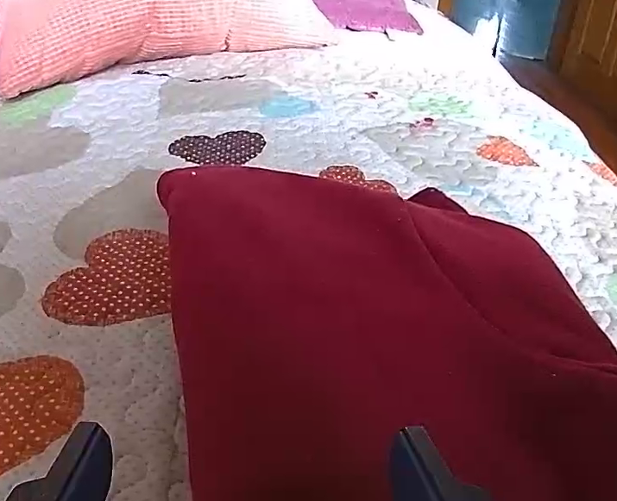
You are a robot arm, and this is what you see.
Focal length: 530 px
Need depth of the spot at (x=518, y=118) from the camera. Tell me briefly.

In camera coordinates, the spot at (x=518, y=118) has a depth of 0.564 m.

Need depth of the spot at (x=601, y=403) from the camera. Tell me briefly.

In camera coordinates, the spot at (x=601, y=403) has a depth of 0.154 m.

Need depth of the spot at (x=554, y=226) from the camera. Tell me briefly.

In camera coordinates, the spot at (x=554, y=226) has a depth of 0.392 m.

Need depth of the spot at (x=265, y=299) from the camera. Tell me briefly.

In camera coordinates, the spot at (x=265, y=299) has a depth of 0.200 m.

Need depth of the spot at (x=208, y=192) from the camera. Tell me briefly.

In camera coordinates, the spot at (x=208, y=192) has a depth of 0.254 m.

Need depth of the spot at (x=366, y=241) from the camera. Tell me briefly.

In camera coordinates, the spot at (x=366, y=241) has a depth of 0.236 m.

